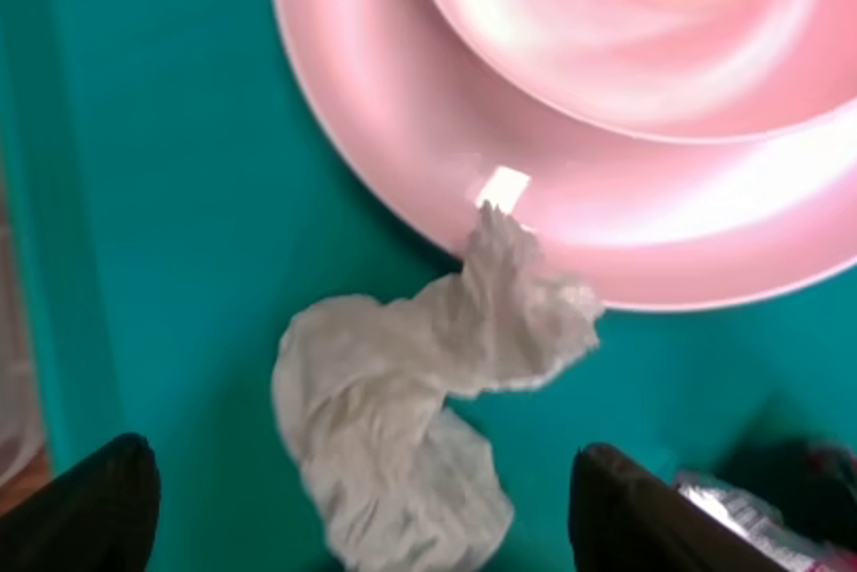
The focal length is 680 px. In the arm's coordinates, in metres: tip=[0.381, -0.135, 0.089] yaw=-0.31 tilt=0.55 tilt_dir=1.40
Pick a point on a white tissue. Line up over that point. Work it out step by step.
White tissue: pixel (493, 330)
Spot straight below the gripper: (383, 399)
Offset right in the picture ≈ 0.024 m
Offset up in the picture ≈ 0.017 m
Picture right, in the arm's axes = (cos(yaw), sin(yaw)) = (cos(-0.31), sin(-0.31)) = (0.952, -0.305)
Picture up, in the arm's axes = (-sin(yaw), cos(yaw)) = (0.305, 0.952)
Move = offset right × picture right + offset up × picture up = 0.024 × (0.952, -0.305) + 0.017 × (0.305, 0.952) = (0.028, 0.009) m
Goal = tip + move = (0.381, -0.135) + (0.028, 0.009) = (0.409, -0.126) m
Distance to move = √(0.028² + 0.009²) = 0.029 m
Lined up before the move (within 0.02 m)? 0.029 ≥ 0.02, so no
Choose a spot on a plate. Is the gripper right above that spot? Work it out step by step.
Plate: pixel (692, 227)
Spot straight below the gripper: (383, 399)
Offset right in the picture ≈ 0.076 m
Offset up in the picture ≈ 0.041 m
Picture right, in the arm's axes = (cos(yaw), sin(yaw)) = (cos(-0.31), sin(-0.31)) = (0.952, -0.305)
Picture up, in the arm's axes = (-sin(yaw), cos(yaw)) = (0.305, 0.952)
Move = offset right × picture right + offset up × picture up = 0.076 × (0.952, -0.305) + 0.041 × (0.305, 0.952) = (0.085, 0.016) m
Goal = tip + move = (0.381, -0.135) + (0.085, 0.016) = (0.466, -0.119) m
Distance to move = √(0.085² + 0.016²) = 0.086 m
Lined up (within 0.02 m)? 0.086 ≥ 0.02, so no
